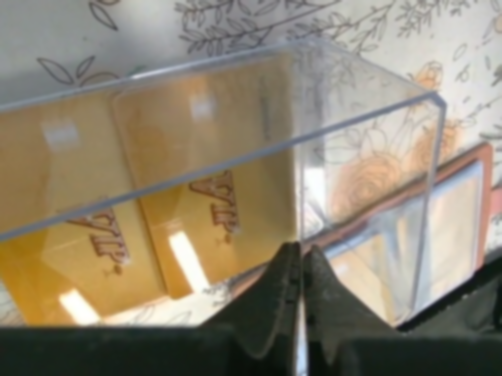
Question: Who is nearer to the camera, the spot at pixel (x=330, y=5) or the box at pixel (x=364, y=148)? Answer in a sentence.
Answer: Measured from the camera, the closer of the spot at pixel (x=330, y=5) and the box at pixel (x=364, y=148) is the spot at pixel (x=330, y=5).

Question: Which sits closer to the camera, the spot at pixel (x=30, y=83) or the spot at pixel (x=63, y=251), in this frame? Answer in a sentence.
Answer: Of the two, the spot at pixel (x=30, y=83) and the spot at pixel (x=63, y=251), the one nearest the camera is the spot at pixel (x=30, y=83).

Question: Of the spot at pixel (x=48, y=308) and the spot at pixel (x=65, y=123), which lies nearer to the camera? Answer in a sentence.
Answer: Of the spot at pixel (x=48, y=308) and the spot at pixel (x=65, y=123), the one in front from the camera's view is the spot at pixel (x=65, y=123).

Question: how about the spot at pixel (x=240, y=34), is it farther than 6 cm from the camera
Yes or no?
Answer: yes

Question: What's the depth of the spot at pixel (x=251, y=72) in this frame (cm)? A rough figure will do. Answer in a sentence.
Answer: In camera coordinates, the spot at pixel (x=251, y=72) has a depth of 15 cm.

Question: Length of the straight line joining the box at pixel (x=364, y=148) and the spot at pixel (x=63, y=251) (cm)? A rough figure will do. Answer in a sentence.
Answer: The box at pixel (x=364, y=148) and the spot at pixel (x=63, y=251) are 13 cm apart.

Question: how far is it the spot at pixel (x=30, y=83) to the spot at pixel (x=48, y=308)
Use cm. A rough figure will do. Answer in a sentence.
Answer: Measured in 3D, the distance from the spot at pixel (x=30, y=83) to the spot at pixel (x=48, y=308) is 8 cm.

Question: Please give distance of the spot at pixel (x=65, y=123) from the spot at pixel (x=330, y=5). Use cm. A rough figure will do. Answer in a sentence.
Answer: Going straight from the spot at pixel (x=65, y=123) to the spot at pixel (x=330, y=5) covers 9 cm.

